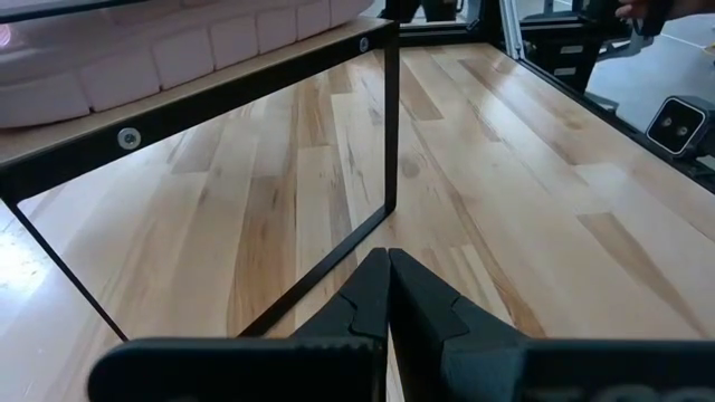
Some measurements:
> I need to know which is nearer the camera, the point at column 528, row 184 or the point at column 165, row 381.
The point at column 165, row 381
> Quick check: how far is the point at column 406, row 93 from the point at column 80, row 126? [cm]
43.5 centimeters
> Is the point at column 406, row 93 further away from the camera than the point at column 120, row 135? (Y/N)
Y
> What's the camera depth reading for the point at column 517, row 258? [cm]
25.9 centimeters
> how far is it the point at column 589, row 104 to the point at column 120, row 135
[cm]
51.6 centimeters
> So which is further, the point at column 80, row 126 or the point at column 589, row 104?
The point at column 589, row 104
> Based on this photo, what's the distance between the point at column 528, row 184 and the point at column 517, row 258? [cm]
9.8 centimeters
